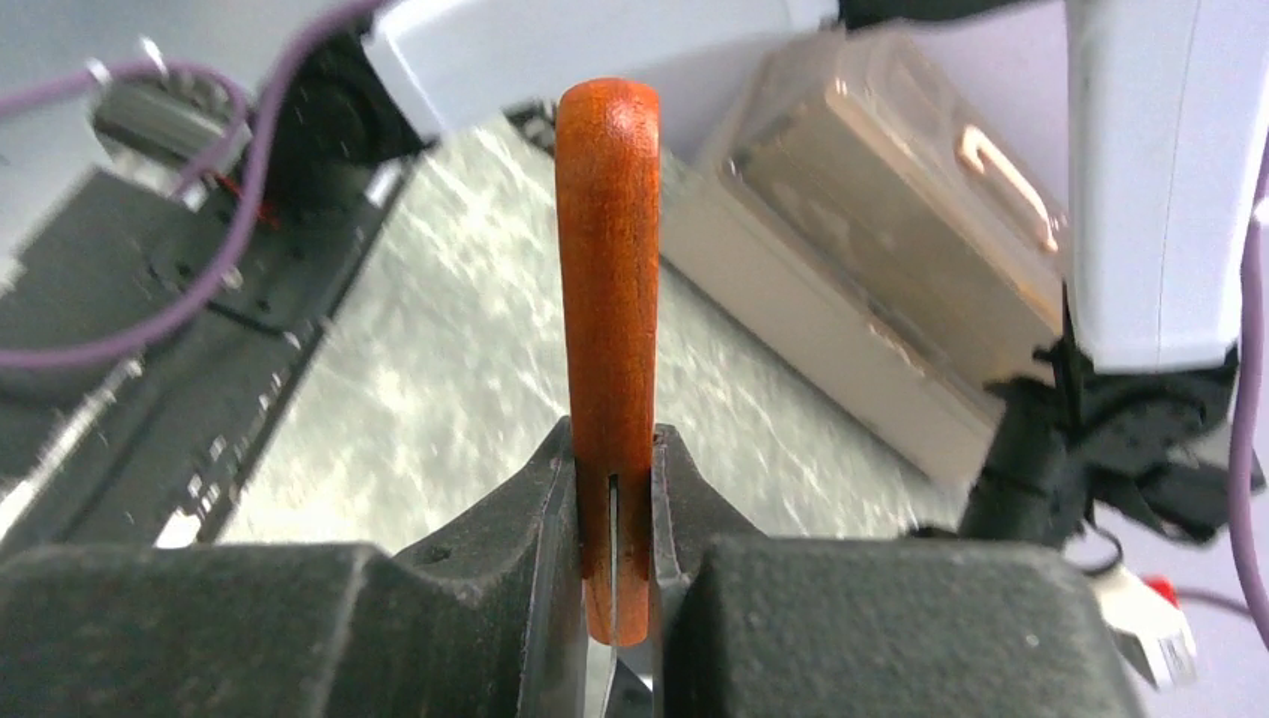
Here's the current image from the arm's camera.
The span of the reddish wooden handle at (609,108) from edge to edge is 1.4 cm.
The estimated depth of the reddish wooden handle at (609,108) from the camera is 8.7 cm.
